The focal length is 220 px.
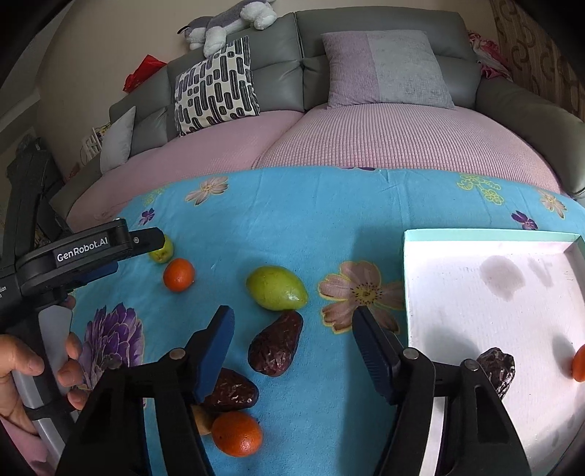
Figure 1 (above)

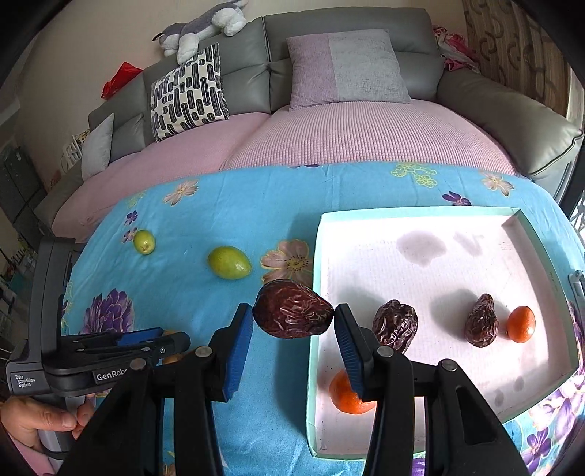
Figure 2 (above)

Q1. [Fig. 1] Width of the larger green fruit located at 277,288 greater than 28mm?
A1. yes

